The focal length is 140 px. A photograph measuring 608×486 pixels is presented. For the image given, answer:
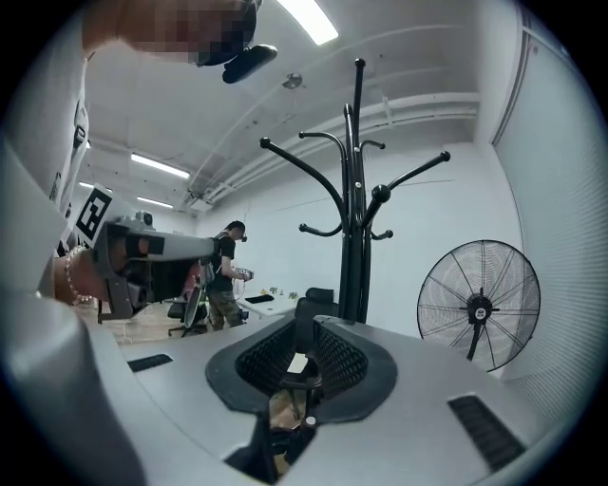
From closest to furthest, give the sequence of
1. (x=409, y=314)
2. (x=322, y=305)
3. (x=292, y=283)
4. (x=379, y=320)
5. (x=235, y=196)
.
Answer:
(x=409, y=314), (x=379, y=320), (x=322, y=305), (x=292, y=283), (x=235, y=196)

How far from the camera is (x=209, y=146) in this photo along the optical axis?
2.331 m

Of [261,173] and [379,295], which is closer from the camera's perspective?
[379,295]

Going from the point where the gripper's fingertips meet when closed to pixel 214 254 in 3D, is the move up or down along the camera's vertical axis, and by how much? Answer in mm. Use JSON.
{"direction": "up", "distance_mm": 40}

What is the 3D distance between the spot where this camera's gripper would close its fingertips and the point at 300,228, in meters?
0.256

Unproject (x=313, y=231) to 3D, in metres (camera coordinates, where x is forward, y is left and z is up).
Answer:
(0.333, -0.022, 0.030)

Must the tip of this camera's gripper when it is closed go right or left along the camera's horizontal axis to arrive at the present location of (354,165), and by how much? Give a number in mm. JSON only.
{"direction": "right", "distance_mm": 109}

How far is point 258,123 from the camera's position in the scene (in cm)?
203.8

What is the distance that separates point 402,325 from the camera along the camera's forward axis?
1083 mm

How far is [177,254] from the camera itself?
0.408 ft

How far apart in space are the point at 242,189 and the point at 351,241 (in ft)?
11.866

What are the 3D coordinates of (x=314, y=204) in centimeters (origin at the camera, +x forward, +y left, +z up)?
(190.1, -14.1, 53.8)

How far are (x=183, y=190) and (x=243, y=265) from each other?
3.702 metres

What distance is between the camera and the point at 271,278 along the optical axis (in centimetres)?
216.1

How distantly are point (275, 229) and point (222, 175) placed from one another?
7.163ft

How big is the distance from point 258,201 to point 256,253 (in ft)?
3.407

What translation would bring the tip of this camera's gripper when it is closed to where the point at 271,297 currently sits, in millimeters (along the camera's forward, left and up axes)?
(1778, 455, -691)

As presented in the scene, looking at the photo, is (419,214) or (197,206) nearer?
(419,214)

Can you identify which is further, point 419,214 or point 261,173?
point 261,173

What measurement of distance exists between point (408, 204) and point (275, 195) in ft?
6.659

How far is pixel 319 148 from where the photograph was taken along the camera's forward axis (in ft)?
5.171

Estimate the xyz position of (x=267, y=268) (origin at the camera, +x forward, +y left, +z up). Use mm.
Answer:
(2243, 599, -390)

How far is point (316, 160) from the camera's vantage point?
201.5 centimetres

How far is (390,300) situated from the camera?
3.919 feet

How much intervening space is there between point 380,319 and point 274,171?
2896 mm

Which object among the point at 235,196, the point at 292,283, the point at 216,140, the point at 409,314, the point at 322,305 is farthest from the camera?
the point at 235,196

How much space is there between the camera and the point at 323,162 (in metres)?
1.936
